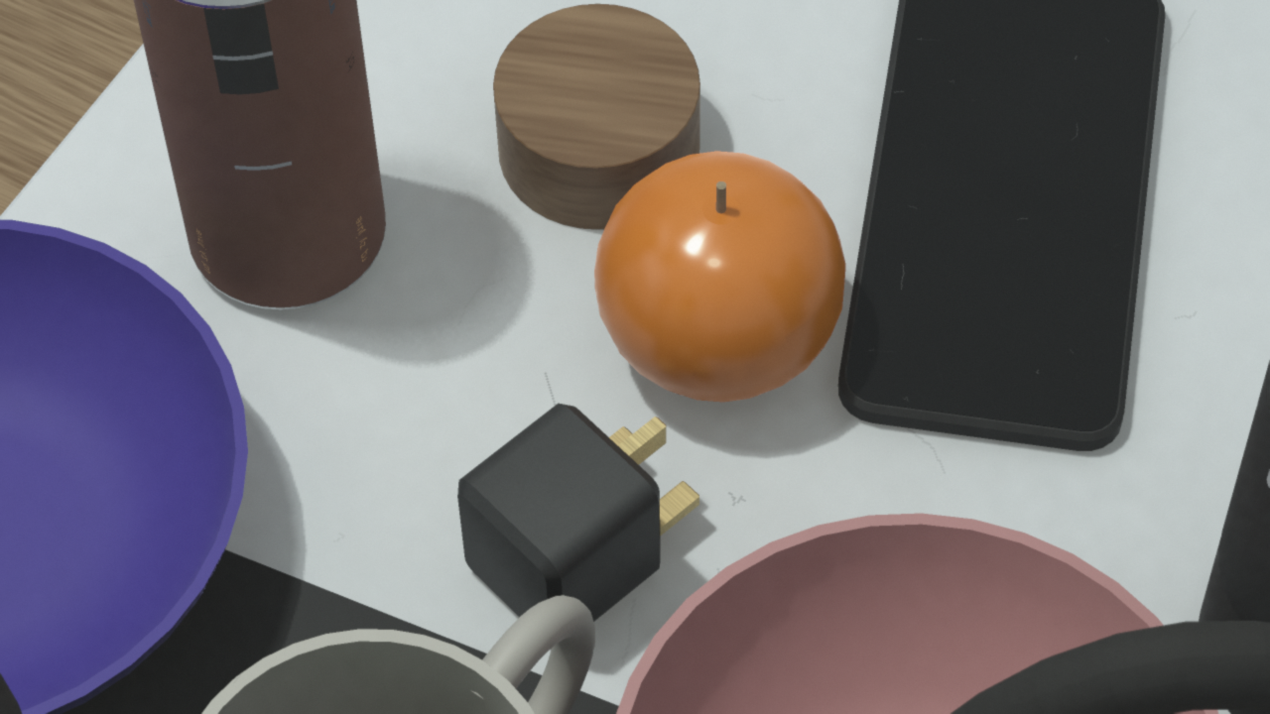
How far is the plug near (569, 513) from me, looking through this camera?
77.5cm
How far is the cylinder near (592, 109) from me, looking through this camera?
85.7cm
How far is the spot at (1065, 119) from me, looking through this camera?
87.9cm
How far is the spot at (353, 57) from me, looking through this camera?
79.4cm
How far is the spot at (556, 134) from me, looking through this camera?
85.3cm
How far is the spot at (821, 591) from me, looking through this camera?
76.9cm
What's the distance from my viewpoint to the spot at (1073, 588)?
75.6cm
Tell me the distance from the camera to the spot at (401, 42).
90.7cm
